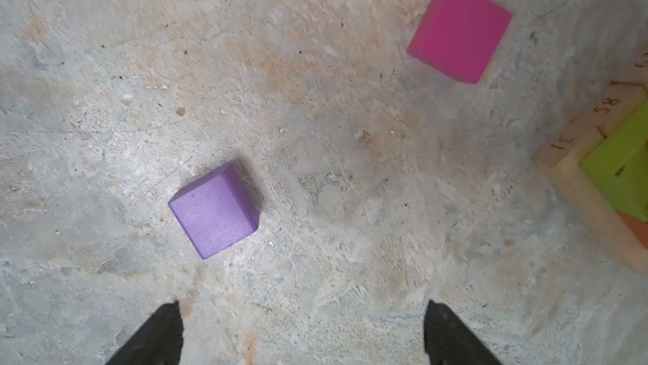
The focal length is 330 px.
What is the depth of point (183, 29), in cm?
14.5
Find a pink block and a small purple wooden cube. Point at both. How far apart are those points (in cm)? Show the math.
Pink block: at (462, 25), depth ≈ 13.5 cm
Small purple wooden cube: at (214, 209), depth ≈ 14.5 cm
Offset in the image plane ≈ 12.7 cm
Depth offset = 14.5 − 13.5 = 1.0 cm
Total distance = √(offset in the image plane² + depth offset²) = √(12.7² + 1.0²) = 12.7 cm
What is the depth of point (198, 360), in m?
0.177
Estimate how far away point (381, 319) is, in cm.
17.8
